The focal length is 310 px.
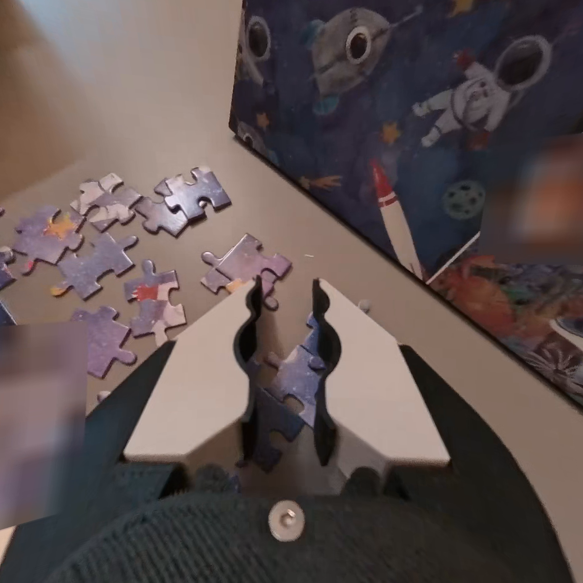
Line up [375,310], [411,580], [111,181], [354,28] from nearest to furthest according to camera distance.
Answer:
[411,580]
[354,28]
[375,310]
[111,181]

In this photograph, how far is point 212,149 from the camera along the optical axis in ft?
0.641

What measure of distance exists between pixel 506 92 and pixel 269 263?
0.379ft

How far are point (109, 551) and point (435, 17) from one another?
168mm

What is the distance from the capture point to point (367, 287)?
6.50 inches

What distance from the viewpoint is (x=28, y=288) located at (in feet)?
0.526

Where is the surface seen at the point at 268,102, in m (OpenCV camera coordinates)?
(-0.012, -0.099, 0.168)

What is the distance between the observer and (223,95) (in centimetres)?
21.1

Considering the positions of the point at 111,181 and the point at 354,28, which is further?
the point at 111,181

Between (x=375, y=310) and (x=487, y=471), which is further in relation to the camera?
(x=375, y=310)

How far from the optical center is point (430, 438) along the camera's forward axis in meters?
0.065

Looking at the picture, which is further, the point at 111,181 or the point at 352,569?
the point at 111,181

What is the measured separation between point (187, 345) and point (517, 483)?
3.33 inches

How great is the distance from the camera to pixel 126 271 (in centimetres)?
16.5

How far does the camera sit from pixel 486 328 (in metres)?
0.153

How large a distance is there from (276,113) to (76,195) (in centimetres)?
12.4

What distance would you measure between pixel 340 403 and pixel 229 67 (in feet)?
0.783

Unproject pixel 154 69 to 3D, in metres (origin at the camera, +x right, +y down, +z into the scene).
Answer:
(-0.093, -0.150, 0.218)

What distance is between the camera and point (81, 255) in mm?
167

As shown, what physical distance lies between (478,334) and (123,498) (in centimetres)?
16.4

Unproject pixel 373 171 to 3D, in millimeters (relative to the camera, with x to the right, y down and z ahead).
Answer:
(39, -57, 151)

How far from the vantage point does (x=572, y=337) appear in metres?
0.132

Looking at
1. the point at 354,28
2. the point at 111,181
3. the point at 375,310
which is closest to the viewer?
the point at 354,28
